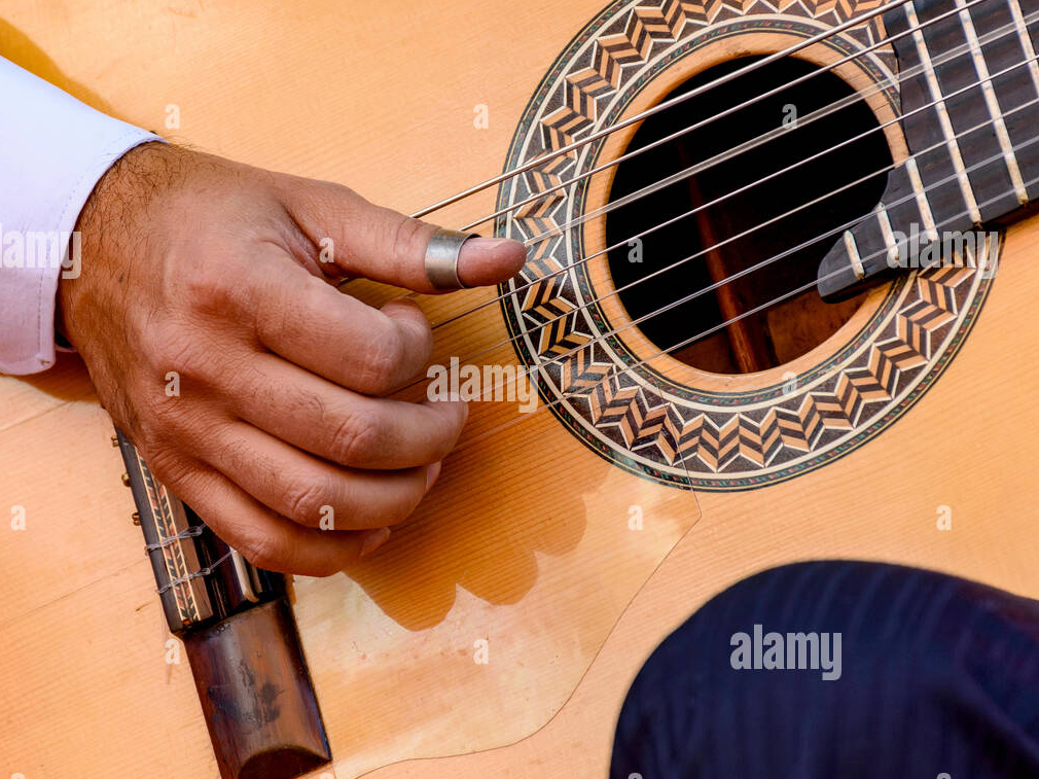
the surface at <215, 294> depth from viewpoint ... 10.9 in.
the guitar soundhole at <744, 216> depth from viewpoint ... 14.6 in.
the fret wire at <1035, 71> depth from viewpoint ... 11.6 in.
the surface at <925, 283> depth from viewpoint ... 11.9 in.
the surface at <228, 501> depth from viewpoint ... 11.5 in.
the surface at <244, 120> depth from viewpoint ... 12.6 in.
